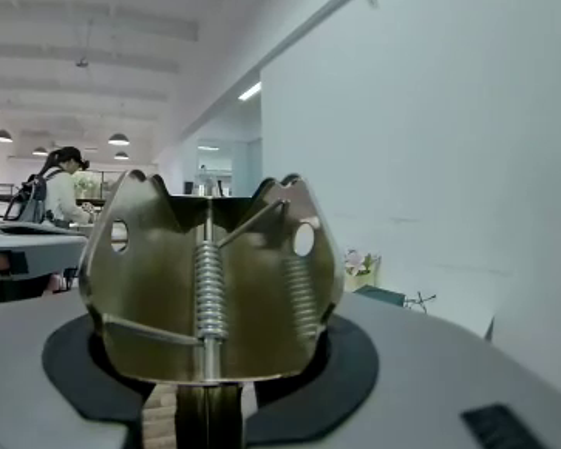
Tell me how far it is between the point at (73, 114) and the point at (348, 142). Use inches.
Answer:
236
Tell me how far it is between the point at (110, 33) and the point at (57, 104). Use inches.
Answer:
104
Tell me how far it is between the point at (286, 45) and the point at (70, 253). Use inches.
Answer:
68
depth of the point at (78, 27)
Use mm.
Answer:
1700
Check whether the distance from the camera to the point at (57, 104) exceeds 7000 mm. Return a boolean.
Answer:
false
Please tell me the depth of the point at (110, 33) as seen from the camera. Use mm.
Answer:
2141
